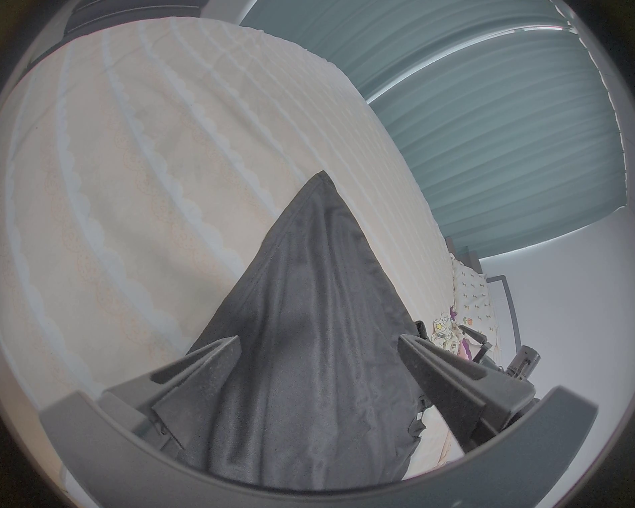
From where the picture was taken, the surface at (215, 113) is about 15.8 centimeters away.
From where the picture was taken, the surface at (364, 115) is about 63.9 centimeters away.
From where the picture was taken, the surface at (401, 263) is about 40.6 centimeters away.
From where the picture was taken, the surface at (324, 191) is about 24.7 centimeters away.
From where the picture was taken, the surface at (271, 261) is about 16.8 centimeters away.
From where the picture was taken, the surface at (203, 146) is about 14.4 centimeters away.
